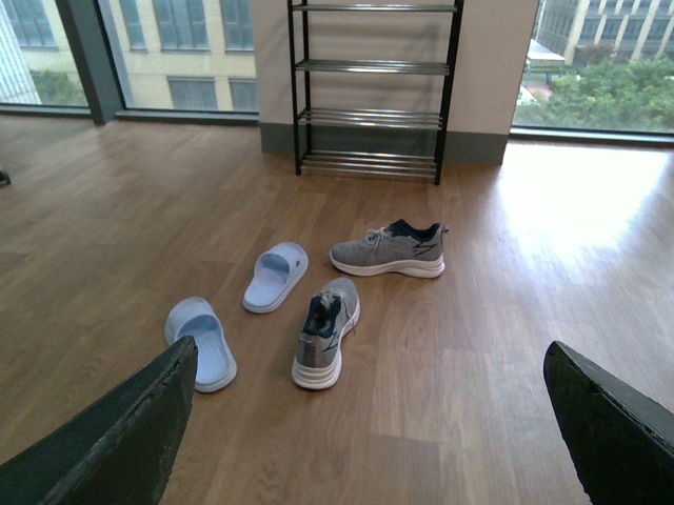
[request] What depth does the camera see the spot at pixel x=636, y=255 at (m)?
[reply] 1.085 m.
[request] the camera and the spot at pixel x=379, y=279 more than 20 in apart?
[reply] Yes.
